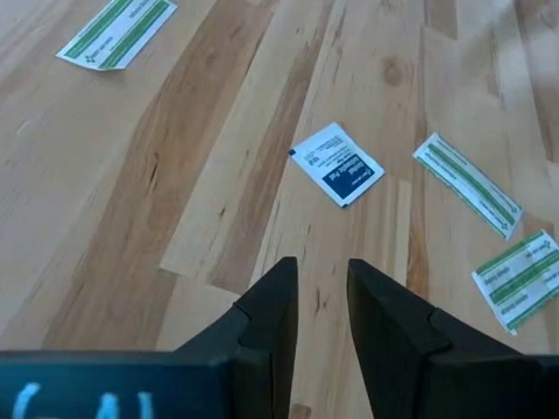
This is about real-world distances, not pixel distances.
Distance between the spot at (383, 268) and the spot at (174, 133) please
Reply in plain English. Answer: Somewhere around 5.7 inches.
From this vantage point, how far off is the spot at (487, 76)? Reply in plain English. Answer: Roughly 14.1 inches from the viewpoint.
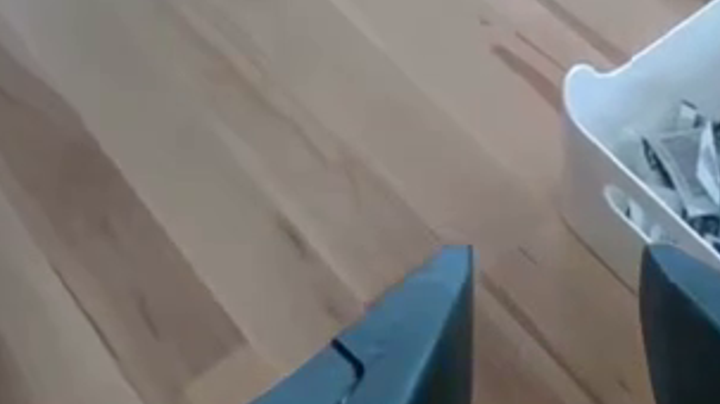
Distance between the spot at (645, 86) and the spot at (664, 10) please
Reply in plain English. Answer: Somewhere around 3.7 inches.
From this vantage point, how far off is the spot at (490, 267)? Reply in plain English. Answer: Roughly 13.1 inches from the viewpoint.
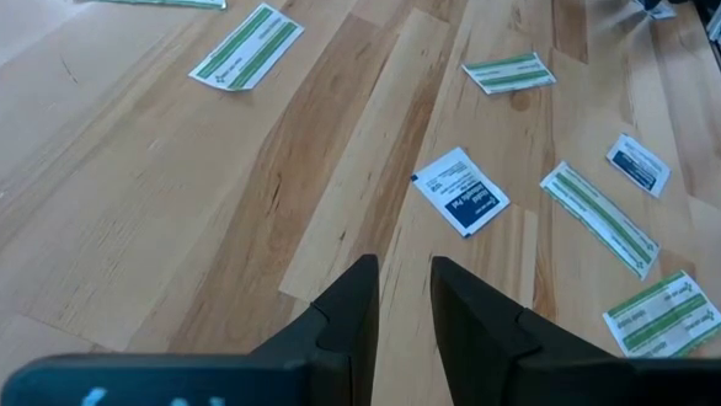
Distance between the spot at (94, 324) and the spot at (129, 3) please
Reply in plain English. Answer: Somewhere around 8.1 inches.
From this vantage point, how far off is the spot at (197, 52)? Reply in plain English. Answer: Roughly 10.0 inches from the viewpoint.
